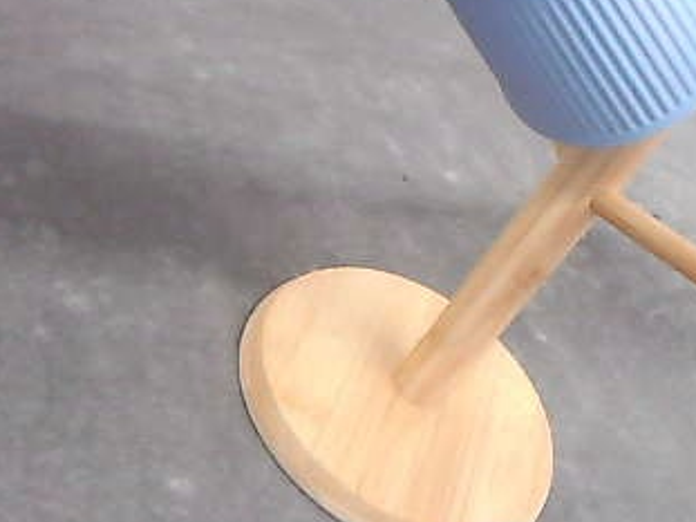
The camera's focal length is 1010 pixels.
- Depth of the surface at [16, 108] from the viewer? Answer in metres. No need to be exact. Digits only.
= 0.48
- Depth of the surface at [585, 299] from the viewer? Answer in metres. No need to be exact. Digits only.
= 0.60
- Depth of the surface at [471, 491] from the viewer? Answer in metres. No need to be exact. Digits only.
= 0.42
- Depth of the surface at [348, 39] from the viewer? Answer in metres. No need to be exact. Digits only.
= 0.68
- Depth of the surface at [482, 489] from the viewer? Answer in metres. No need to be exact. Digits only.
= 0.42
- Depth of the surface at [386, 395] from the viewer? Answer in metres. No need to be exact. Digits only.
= 0.43
